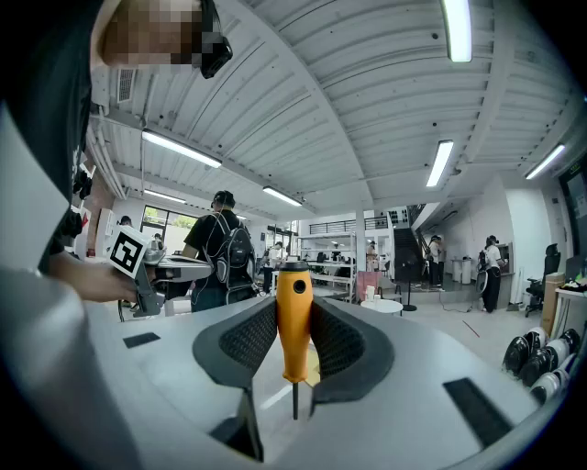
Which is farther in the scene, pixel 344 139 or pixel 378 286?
pixel 378 286

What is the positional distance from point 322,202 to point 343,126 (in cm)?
289.3

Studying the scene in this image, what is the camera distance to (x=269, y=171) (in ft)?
9.263

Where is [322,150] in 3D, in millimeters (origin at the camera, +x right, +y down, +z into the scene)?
(475, -1362, 2112)

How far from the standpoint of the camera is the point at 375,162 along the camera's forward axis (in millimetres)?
2225

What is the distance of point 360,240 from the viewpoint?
381.6 centimetres

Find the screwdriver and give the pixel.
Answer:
(293, 317)

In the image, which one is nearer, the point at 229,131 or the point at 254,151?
the point at 229,131

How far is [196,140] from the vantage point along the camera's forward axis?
1816 millimetres

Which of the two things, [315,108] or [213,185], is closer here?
[315,108]

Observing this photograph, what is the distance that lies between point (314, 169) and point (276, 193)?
3.107 ft

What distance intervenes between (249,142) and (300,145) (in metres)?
0.823

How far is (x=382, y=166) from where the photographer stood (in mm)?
2290

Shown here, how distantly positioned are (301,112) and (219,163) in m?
1.423

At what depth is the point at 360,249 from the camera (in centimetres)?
375.8

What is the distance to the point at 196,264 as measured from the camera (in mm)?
239

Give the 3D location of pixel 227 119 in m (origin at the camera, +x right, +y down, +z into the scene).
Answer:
(-0.923, -1.543, 1.509)

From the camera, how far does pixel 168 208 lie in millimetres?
4415
